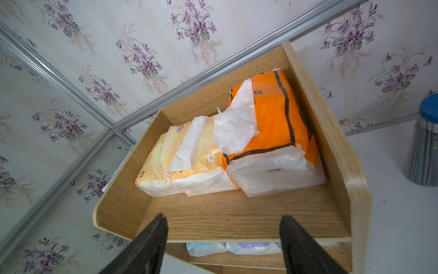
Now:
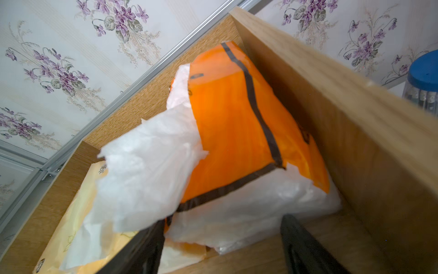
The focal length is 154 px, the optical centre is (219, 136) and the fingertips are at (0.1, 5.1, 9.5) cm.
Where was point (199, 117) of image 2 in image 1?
[257, 114]
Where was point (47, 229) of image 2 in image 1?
[142, 157]
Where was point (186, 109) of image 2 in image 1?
[251, 108]
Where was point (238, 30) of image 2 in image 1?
[285, 57]
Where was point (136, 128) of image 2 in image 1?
[227, 111]
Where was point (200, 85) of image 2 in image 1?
[260, 98]
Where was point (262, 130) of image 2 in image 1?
[288, 128]
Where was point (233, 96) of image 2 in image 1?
[277, 108]
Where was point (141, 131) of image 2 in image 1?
[230, 113]
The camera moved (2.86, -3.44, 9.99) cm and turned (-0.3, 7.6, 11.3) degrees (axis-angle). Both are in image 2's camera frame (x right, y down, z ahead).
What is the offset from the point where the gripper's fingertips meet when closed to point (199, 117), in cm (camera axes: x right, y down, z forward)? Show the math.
Same point in image 1: (257, 114)
Lens distortion: small
Without the rotation = (257, 114) rotated by (0.3, -7.6, -11.3) degrees = (231, 109)
Disparity in x = 231 − 199 = 32 px
Pixels from centre = 231 − 219 = 12 px
Depth = (focal length × move right − pixels from centre × move ahead) / disparity = (154 × 2.86 − 12 × 9.99) / 32 = (440.44 − 119.88) / 32 = 320.56 / 32 = 10.0 cm
Right of the camera = (x − centre x) × depth / focal length = (199 − 219) × 10.0 / 154 = -1.3 cm
Down from the camera = (y − centre y) × depth / focal length = (117 − 136) × 10.0 / 154 = -1.2 cm
From the fingertips = (right, down, depth) − fingertips = (-1.3, -1.2, 10.0) − (0.1, 5.1, 9.5) = (-1.4, -6.3, 0.5) cm
Between the fingers? no
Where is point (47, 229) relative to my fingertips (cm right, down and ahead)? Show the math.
Same point in image 1: (142, 157)
Lens distortion: small
Without the rotation = (142, 157) rotated by (0.3, -7.6, -11.3) degrees = (121, 176)
Disparity in x = 121 − 47 = 74 px
Pixels from centre = 121 − 219 = -98 px
Depth = (focal length × move right − pixels from centre × move ahead) / disparity = (154 × 2.86 − (-98) × 9.99) / 74 = (440.44 − (-979.02)) / 74 = 1419.46 / 74 = 19.2 cm
Right of the camera ≈ -21.5 cm
Down from the camera ≈ 10.8 cm
From the fingertips = (right, down, depth) − fingertips = (-21.5, 10.8, 19.2) − (0.1, 5.1, 9.5) = (-21.6, 5.7, 9.7) cm
Between the fingers? no
